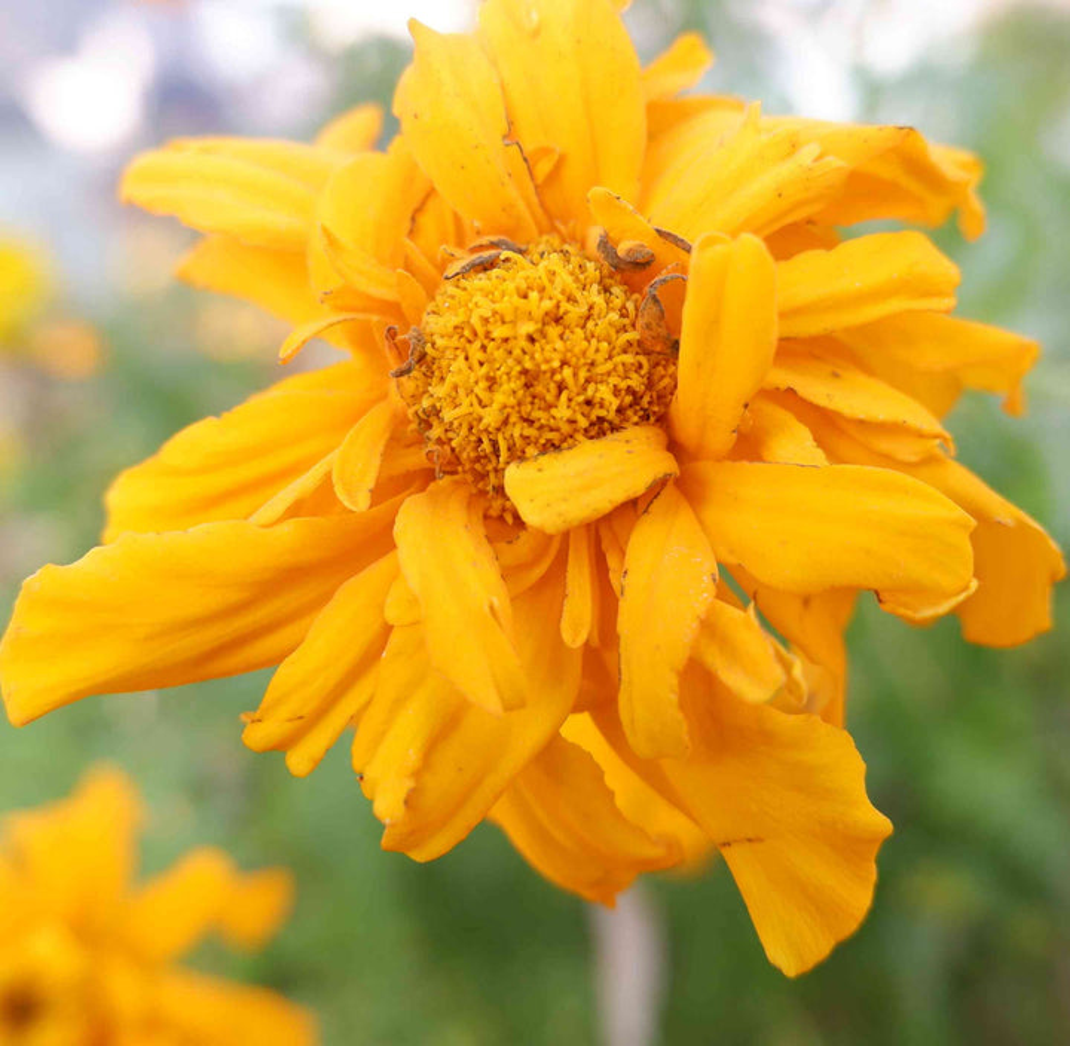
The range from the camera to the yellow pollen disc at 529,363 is 106 millimeters.
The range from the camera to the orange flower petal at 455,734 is 104 millimeters.
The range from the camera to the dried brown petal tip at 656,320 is 106 millimeters.
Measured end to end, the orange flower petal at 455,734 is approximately 20 millimeters.
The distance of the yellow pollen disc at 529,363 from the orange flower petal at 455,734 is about 23 millimeters.
